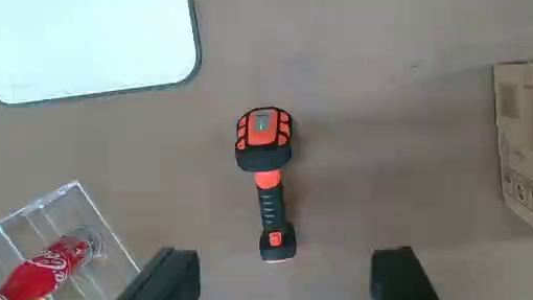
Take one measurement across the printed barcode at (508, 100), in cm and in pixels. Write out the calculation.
Physical span ≈ 4.2 cm
Edge pixels: (507, 83), (509, 117)
Span in pixels = √((509 - 507)² + (117 - 83)²) = 34 px
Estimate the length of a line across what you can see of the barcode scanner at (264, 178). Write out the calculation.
Physical span ≈ 20.5 cm
Edge pixels: (262, 108), (268, 262)
Span in pixels = √((268 - 262)² + (262 - 108)²) = 154 px
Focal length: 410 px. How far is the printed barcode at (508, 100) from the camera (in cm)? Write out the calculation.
Depth = focal length × physical span / span in pixels = 410 × 4.2 / 34 = 50.6 cm
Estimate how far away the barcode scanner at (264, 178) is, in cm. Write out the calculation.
Depth = focal length × physical span / span in pixels = 410 × 20.5 / 154 = 54.6 cm
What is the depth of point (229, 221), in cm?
59.1
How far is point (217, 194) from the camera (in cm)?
58.5
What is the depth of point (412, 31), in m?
0.54
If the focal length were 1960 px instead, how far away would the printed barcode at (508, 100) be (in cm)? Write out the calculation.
Depth = focal length × physical span / span in pixels = 1960 × 4.2 / 34 = 242.1 cm
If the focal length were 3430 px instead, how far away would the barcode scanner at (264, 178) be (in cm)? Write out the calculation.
Depth = focal length × physical span / span in pixels = 3430 × 20.5 / 154 = 456.6 cm
